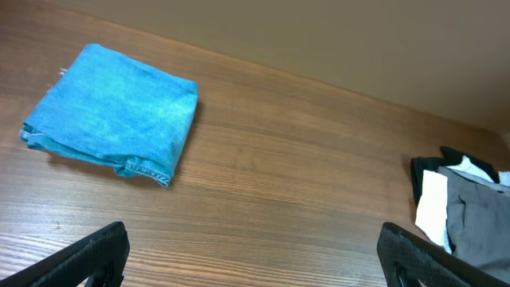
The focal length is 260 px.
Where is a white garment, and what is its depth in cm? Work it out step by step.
Location: (431, 211)
Edge pixels: (417, 213), (446, 211)
Span in the image = √((446 − 417)² + (213 − 211)²) = 29 px
Real span ≈ 6.8 cm
Depth = focal length × real span / span in the image = 260 × 6.8 / 29 = 61.0 cm
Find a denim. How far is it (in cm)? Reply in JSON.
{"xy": [110, 119], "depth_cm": 43.5}
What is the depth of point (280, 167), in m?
0.550
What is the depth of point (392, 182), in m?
0.625
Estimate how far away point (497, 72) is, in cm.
67.1
